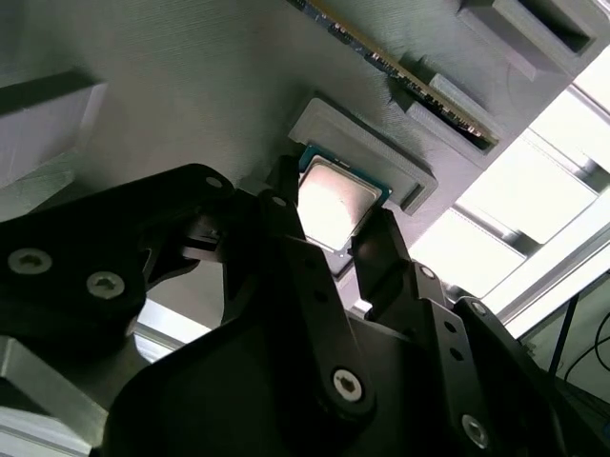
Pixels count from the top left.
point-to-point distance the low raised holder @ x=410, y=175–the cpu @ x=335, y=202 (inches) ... 1.2
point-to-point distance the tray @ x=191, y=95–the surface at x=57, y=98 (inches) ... 1.7
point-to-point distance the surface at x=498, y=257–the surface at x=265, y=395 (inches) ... 6.0
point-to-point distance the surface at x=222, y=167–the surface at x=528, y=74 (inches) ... 4.7
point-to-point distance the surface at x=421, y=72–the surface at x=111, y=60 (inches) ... 4.4
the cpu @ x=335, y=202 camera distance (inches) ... 5.8
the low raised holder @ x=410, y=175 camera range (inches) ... 5.6
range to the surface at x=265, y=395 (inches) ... 2.5
